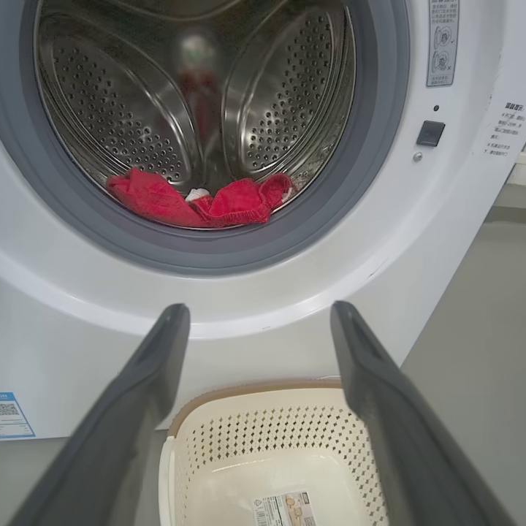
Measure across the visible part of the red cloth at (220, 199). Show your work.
Physical span: about 19.2 cm
Opposite edges: (115, 196), (281, 202)
Span in pixels = sqrt((281 - 115)^2 + (202 - 196)^2) = 166 px
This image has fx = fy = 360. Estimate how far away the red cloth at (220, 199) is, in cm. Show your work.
Distance = focal length * physical span / span in pixels = 360 * 19.2 / 166 = 41.6 cm
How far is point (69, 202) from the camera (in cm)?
32.1
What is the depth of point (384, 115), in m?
0.316
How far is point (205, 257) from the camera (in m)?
0.382
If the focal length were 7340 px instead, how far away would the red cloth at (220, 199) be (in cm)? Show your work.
Distance = focal length * physical span / span in pixels = 7340 * 19.2 / 166 = 849.0 cm
